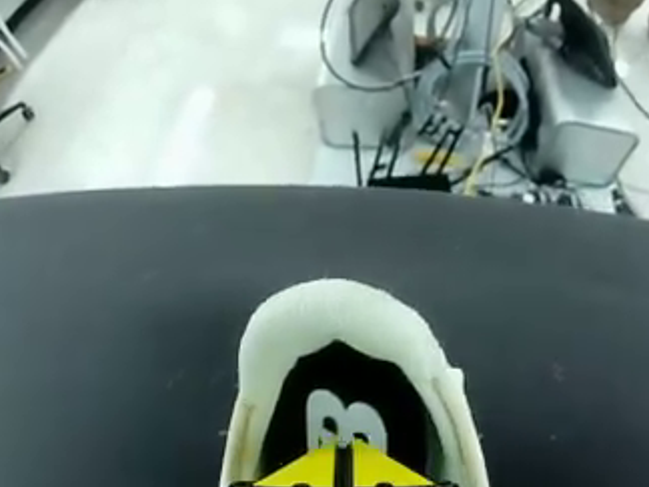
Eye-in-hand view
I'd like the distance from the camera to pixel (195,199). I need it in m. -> Looks like 0.260 metres.
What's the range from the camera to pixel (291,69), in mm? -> Somewhere near 1425 millimetres.
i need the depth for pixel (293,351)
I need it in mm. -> It's 112 millimetres away.
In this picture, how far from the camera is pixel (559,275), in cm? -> The depth is 20.4 centimetres.
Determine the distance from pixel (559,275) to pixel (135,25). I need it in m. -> My estimate is 2.263 metres.
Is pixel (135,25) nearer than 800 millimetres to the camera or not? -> No
